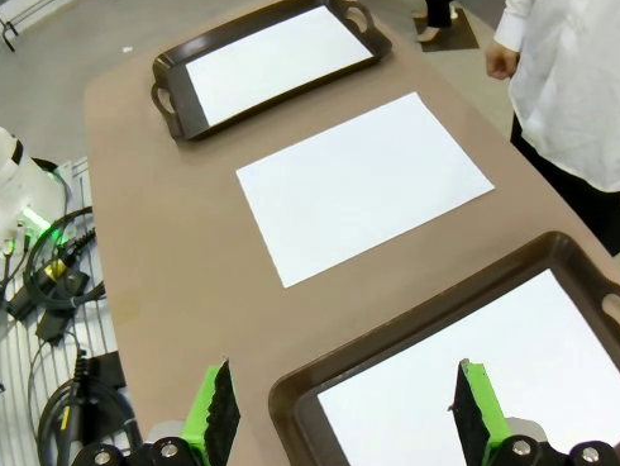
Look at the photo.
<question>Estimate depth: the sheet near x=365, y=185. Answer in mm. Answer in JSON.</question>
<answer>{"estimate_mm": 599}</answer>
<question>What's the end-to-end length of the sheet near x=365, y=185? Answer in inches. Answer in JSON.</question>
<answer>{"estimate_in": 11.5}</answer>
